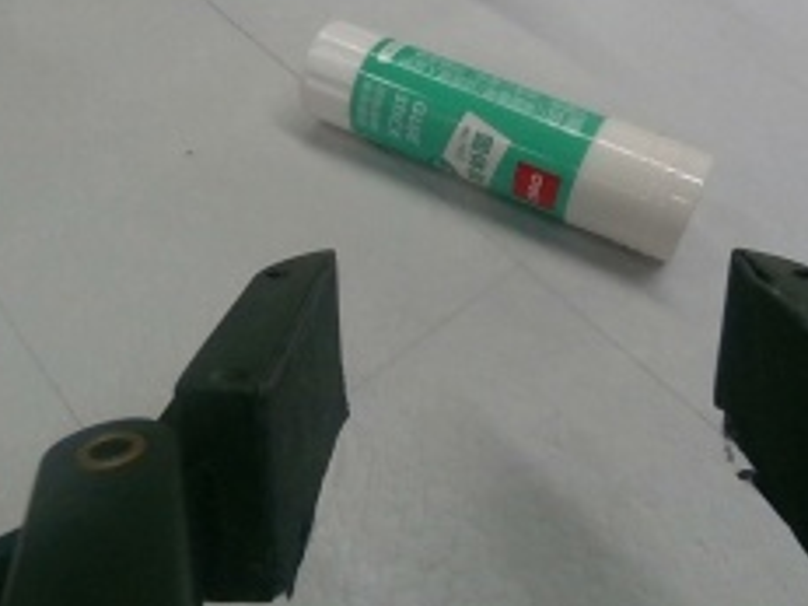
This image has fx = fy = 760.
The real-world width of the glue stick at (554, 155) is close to 2.3 cm.
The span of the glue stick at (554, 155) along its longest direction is 9.4 cm.
